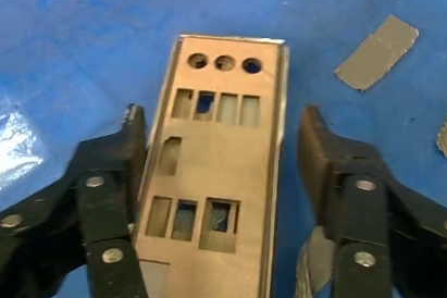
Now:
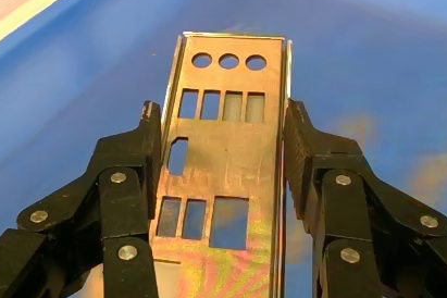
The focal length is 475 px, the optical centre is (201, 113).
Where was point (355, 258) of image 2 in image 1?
on the gripper
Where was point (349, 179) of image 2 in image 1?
on the gripper
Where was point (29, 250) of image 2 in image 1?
on the gripper
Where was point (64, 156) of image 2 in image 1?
out of view
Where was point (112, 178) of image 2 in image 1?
on the gripper
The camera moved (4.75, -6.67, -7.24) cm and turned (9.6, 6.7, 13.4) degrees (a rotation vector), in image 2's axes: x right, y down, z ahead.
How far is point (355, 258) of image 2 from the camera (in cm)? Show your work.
In image 1: it moves with the camera, so can't triangulate
Estimated depth ~ 9.5 cm
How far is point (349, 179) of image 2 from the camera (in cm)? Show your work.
In image 1: it moves with the camera, so can't triangulate
Estimated depth ~ 11.9 cm
